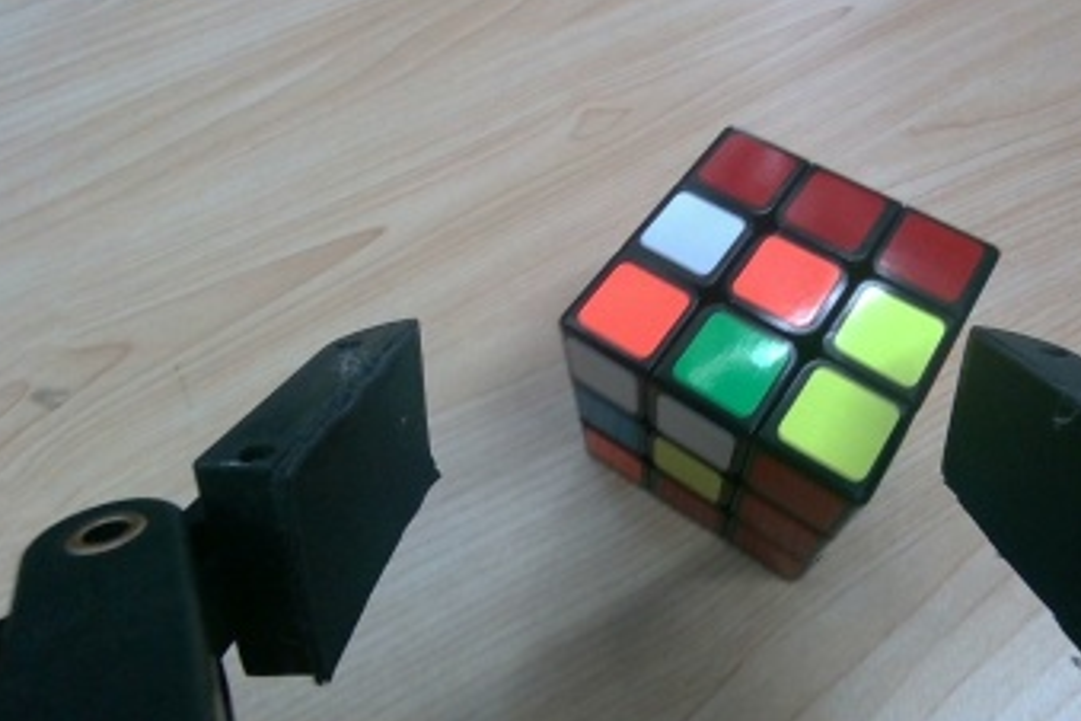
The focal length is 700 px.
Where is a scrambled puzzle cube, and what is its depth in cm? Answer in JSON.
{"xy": [763, 323], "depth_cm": 11.3}
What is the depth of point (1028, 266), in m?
0.18
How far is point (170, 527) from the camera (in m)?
0.06
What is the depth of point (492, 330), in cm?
18.1
